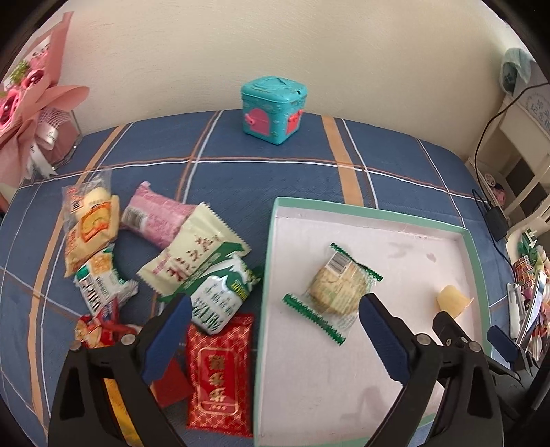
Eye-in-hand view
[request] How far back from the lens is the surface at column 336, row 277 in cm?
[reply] 17.6 centimeters.
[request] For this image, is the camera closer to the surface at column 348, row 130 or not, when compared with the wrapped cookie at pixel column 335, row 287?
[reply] No.
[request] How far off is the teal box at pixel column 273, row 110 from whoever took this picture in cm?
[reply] 24.2 centimeters.
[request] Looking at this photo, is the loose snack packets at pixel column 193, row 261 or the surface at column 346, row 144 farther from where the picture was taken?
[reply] The surface at column 346, row 144.
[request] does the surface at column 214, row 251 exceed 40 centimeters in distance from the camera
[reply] No.
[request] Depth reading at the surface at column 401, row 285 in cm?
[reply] 19.8 centimeters.
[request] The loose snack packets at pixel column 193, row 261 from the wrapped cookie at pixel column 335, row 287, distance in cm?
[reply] 12.4 centimeters.
